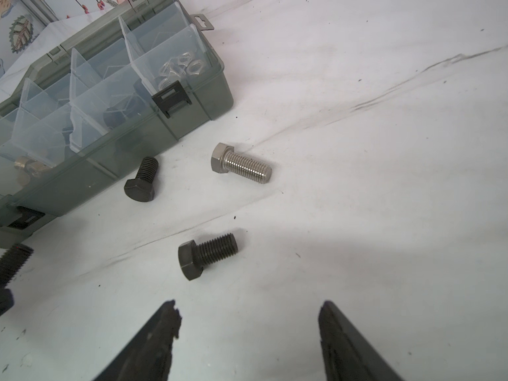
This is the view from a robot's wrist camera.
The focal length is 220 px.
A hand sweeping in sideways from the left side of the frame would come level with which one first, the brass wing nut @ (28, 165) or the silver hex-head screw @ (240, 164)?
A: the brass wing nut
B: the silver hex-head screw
A
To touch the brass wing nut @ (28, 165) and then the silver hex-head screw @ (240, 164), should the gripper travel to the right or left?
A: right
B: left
A
